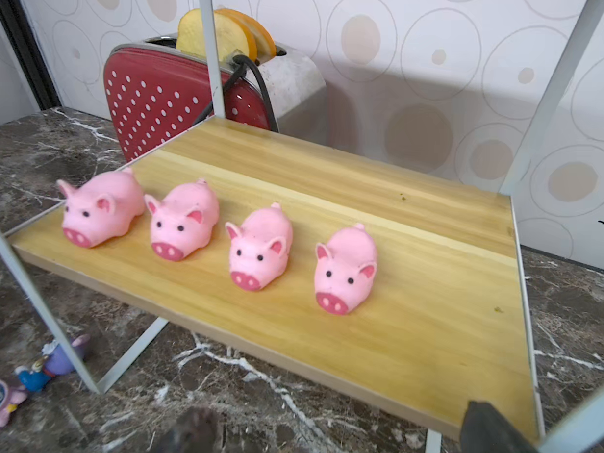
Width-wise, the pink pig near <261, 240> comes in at 31 millimeters.
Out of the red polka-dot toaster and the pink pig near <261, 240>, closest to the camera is the pink pig.
